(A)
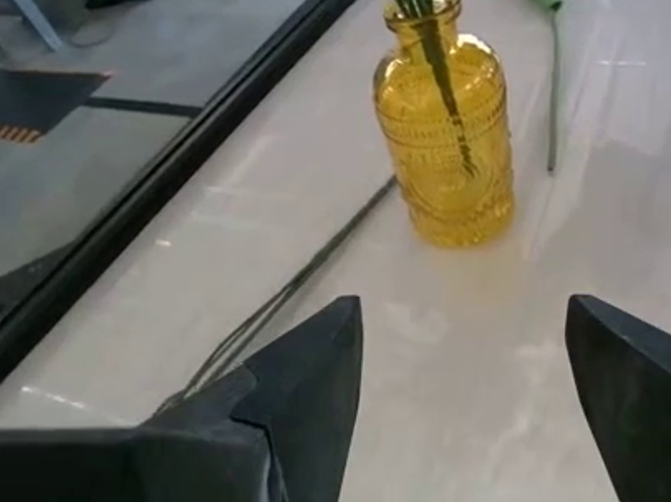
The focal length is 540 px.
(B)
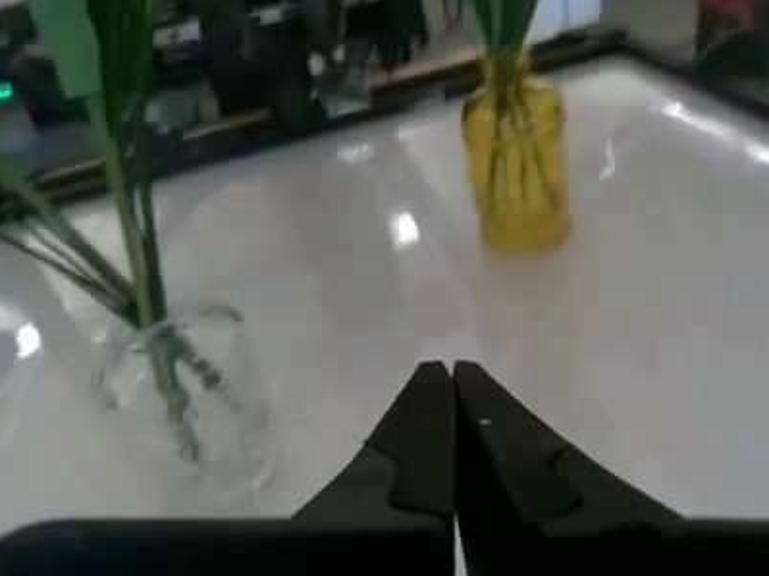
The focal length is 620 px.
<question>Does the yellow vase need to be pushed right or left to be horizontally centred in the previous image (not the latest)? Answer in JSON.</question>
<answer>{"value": "left"}</answer>
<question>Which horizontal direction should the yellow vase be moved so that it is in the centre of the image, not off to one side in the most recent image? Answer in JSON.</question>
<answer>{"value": "left"}</answer>
